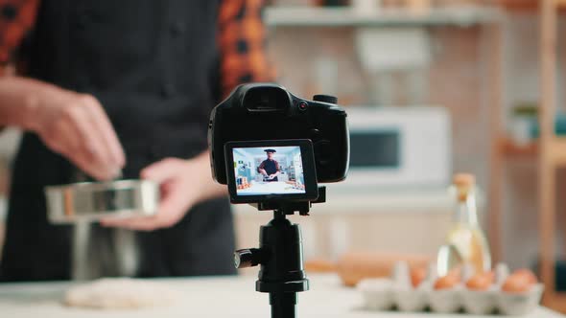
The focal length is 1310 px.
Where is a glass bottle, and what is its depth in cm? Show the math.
Pixel: (466, 230)
Opposite edges: (463, 173), (474, 271)
Apparent span = √((474 - 463)² + (271 - 173)²) = 99 px
True span ≈ 15.7 cm
Distance from the camera = focal length · true span / apparent span = 1310 · 15.7 / 99 = 207.7 cm
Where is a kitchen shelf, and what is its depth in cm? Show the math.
Pixel: (380, 17)
Opposite edges: (265, 17), (501, 17)
Apparent span = 501 - 265 = 236 px
True span ≈ 79.4 cm
Distance from the camera = focal length · true span / apparent span = 1310 · 79.4 / 236 = 440.7 cm
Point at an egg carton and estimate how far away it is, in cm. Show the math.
Pixel: (446, 298)
Opposite edges: (358, 288), (538, 300)
Apparent span = √((538 - 358)² + (300 - 288)²) = 180 px
True span ≈ 26.3 cm
Distance from the camera = focal length · true span / apparent span = 1310 · 26.3 / 180 = 191.4 cm
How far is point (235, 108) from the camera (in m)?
1.540
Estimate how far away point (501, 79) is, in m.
4.523
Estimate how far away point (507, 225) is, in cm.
466.5
